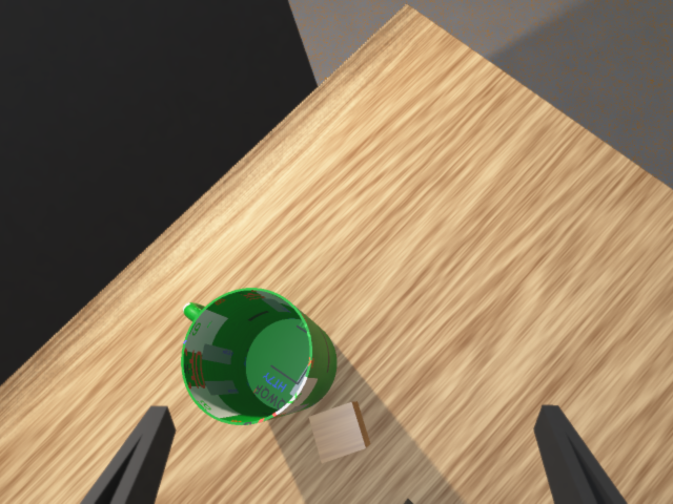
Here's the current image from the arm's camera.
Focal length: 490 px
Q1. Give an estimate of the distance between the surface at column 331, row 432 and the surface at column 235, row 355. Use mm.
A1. 96

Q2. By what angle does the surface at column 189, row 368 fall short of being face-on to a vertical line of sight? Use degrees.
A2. 88

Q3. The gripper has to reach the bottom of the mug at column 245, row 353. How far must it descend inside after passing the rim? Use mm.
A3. 104

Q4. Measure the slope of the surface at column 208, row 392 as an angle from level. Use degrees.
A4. 88

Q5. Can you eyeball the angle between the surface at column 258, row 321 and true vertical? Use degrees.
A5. 2

